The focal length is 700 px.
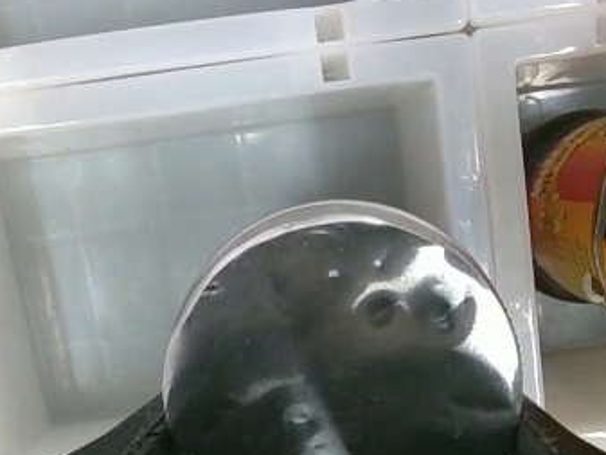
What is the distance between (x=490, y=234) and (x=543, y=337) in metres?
0.098

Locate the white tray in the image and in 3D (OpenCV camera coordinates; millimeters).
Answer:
(168, 45), at (-33, -44, 181)

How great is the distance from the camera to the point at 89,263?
0.260m

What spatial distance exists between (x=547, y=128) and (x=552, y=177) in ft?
0.145

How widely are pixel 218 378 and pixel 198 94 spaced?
0.094m

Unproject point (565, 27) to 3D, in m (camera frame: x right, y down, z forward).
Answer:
(0.067, -0.050, 0.181)

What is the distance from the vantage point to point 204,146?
0.257m

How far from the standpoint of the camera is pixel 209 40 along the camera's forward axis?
7.11 inches

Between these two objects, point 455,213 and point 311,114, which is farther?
point 311,114

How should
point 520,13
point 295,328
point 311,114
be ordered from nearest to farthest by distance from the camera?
point 295,328 → point 520,13 → point 311,114

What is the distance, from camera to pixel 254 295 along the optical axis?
106 mm

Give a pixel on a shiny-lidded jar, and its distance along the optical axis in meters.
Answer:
[340,378], 0.106 meters

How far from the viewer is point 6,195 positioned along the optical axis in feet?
0.846

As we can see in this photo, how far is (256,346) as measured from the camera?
10.6cm

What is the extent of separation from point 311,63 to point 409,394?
101 millimetres

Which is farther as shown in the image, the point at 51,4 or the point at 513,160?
the point at 51,4

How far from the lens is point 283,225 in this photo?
0.355ft

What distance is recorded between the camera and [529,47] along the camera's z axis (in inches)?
7.12

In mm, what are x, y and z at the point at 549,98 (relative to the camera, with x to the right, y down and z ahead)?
(89, -46, 254)
